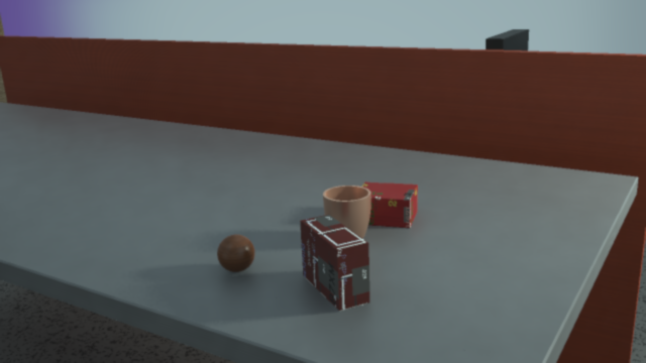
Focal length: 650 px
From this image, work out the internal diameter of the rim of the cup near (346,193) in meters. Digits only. 0.053
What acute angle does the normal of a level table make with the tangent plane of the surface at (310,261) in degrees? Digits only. 0
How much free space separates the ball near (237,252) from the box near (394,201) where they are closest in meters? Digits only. 0.167
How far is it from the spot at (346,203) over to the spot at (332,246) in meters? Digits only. 0.143
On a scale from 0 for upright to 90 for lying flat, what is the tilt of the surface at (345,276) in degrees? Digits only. 0
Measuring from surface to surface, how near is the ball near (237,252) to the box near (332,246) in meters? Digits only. 0.058
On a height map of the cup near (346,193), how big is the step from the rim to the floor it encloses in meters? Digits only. 0.057
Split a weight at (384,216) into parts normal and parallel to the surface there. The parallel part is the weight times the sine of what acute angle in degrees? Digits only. 90
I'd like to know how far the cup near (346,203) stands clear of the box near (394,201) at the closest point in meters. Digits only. 0.020
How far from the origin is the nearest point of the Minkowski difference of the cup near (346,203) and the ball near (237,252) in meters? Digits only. 0.102
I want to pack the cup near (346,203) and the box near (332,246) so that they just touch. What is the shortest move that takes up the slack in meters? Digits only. 0.058
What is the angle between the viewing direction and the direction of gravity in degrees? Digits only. 72
